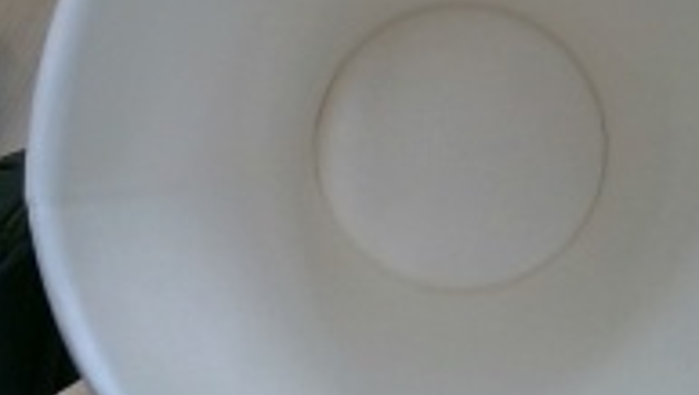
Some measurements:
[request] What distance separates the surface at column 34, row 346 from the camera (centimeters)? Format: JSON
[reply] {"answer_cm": 7.7}
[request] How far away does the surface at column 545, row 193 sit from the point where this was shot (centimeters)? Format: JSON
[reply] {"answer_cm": 10.7}
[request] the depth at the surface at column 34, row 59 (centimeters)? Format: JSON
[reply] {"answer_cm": 21.7}
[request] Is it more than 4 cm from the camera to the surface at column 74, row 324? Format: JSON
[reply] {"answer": true}
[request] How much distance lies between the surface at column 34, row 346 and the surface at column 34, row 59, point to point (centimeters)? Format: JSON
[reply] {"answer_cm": 16.0}
